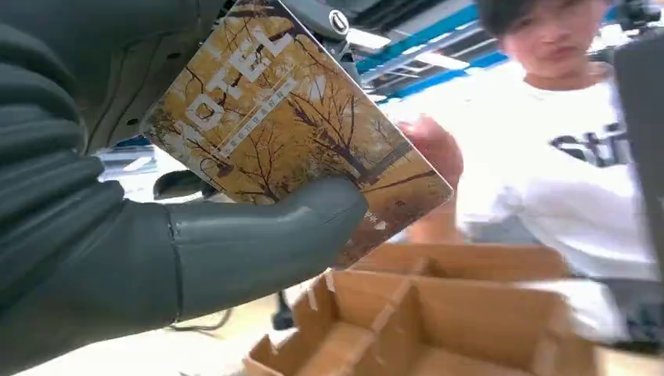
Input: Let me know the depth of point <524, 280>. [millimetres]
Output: Approximately 204 millimetres.
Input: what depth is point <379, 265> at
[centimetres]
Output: Approximately 30.0 centimetres.
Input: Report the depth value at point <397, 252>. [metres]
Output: Approximately 0.283 metres.
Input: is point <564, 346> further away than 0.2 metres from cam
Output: No.
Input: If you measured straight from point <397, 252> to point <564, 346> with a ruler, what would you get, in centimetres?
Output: Approximately 14.2 centimetres.
